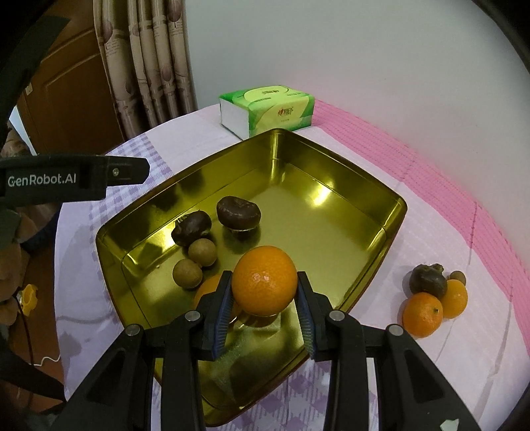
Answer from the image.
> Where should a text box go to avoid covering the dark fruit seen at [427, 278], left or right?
Left.
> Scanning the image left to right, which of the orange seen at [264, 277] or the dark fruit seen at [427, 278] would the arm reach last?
The dark fruit.
